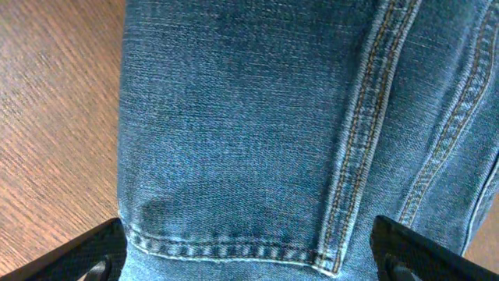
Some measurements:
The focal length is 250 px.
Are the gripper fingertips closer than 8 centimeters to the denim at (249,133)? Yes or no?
yes
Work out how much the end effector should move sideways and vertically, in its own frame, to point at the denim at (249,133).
right by 0.1 centimeters; up by 2.9 centimeters
